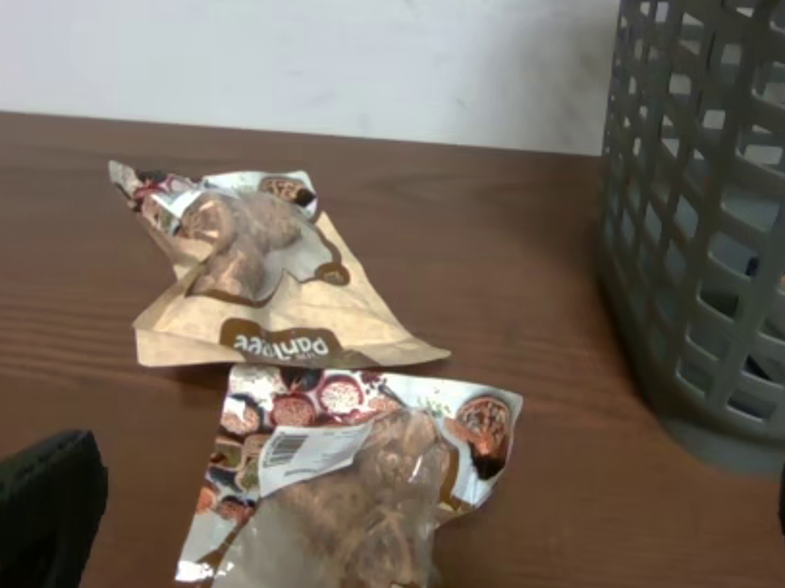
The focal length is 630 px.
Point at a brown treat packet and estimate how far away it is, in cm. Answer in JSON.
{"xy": [371, 455], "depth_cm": 24.3}
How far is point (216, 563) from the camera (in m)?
0.236
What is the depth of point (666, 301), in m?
0.303
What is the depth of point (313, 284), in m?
0.398
